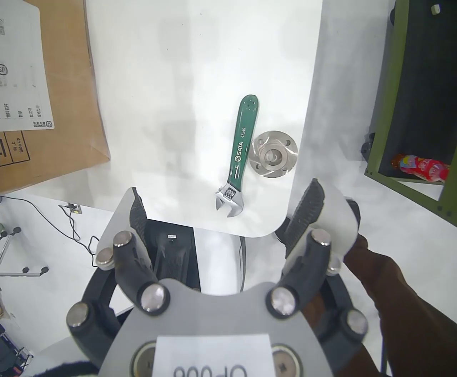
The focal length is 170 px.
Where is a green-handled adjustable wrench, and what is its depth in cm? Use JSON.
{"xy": [229, 194], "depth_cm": 23.4}
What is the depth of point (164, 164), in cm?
25.3
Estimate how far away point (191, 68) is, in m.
0.202
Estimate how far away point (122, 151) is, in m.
0.265
